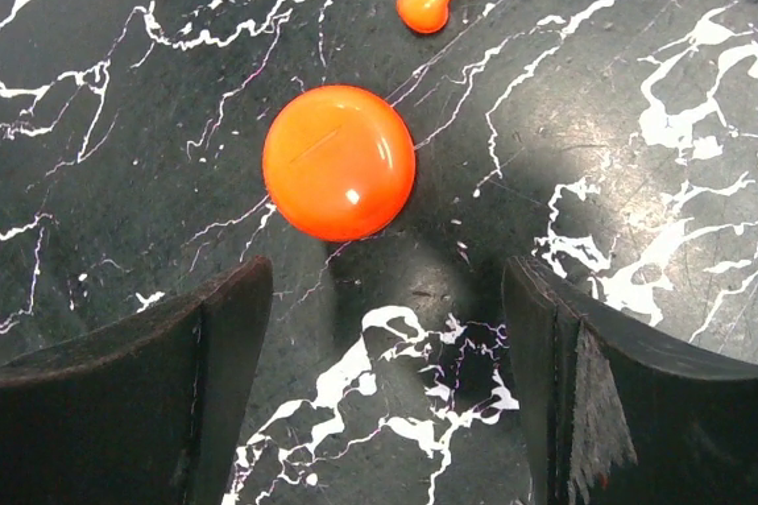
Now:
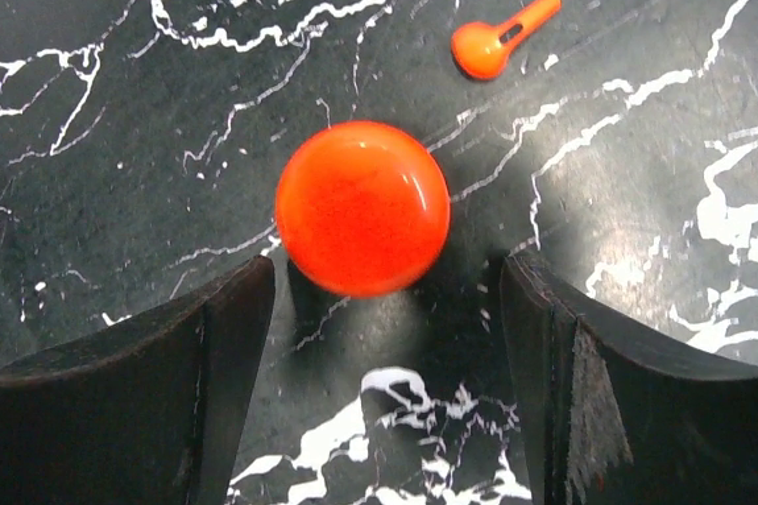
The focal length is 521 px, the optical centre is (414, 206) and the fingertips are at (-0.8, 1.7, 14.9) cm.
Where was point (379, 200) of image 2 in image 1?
[345, 152]
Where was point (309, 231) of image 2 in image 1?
[291, 186]
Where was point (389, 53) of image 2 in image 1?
[347, 26]
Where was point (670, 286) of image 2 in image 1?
[625, 195]
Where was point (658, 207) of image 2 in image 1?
[604, 124]
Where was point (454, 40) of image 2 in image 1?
[398, 3]
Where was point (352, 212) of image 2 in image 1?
[323, 166]
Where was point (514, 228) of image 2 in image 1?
[477, 163]
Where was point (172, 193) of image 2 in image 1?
[180, 179]
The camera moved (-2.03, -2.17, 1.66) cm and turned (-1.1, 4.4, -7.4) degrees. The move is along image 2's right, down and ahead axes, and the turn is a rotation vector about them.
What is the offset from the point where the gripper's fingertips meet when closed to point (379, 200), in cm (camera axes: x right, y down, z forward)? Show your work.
Match in image 1: (345, 152)
Lens distortion: small
Without the rotation = (345, 152) rotated by (1.1, -4.4, 7.4) degrees = (312, 130)
Disparity in y = 130 − 200 = -70 px
Pixels from centre = 130 − 206 = -76 px
Depth = (focal length × move down − pixels from centre × move ahead) / disparity = (521 × (-2.17) − (-76) × 1.66) / (-70) = (-1130.57 − (-126.16)) / (-70) = -1004.41 / (-70) = 14.3 cm
Right of the camera = (x − centre x) × depth / focal length = (379 − 414) × 14.3 / 521 = -1.0 cm
Down from the camera = (y − centre y) × depth / focal length = (200 − 206) × 14.3 / 521 = -0.2 cm
From the fingertips = (right, down, depth) − fingertips = (-1.0, -0.2, 14.3) − (-0.8, 1.7, 14.9) = (-0.2, -1.9, -0.6) cm
Between the fingers? maybe
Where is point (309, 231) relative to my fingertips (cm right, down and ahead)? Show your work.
Match in image 1: (291, 186)
Lens distortion: small
Without the rotation = (291, 186) rotated by (1.1, -4.4, 7.4) degrees = (252, 157)
Disparity in y = 157 − 231 = -74 px
Pixels from centre = 157 − 206 = -49 px
Depth = (focal length × move down − pixels from centre × move ahead) / disparity = (521 × (-2.17) − (-49) × 1.66) / (-74) = (-1130.57 − (-81.34)) / (-74) = -1049.23 / (-74) = 14.2 cm
Right of the camera = (x − centre x) × depth / focal length = (309 − 414) × 14.2 / 521 = -2.9 cm
Down from the camera = (y − centre y) × depth / focal length = (231 − 206) × 14.2 / 521 = 0.7 cm
From the fingertips = (right, down, depth) − fingertips = (-2.9, 0.7, 14.2) − (-0.8, 1.7, 14.9) = (-2.1, -1.0, -0.7) cm
Between the fingers? maybe
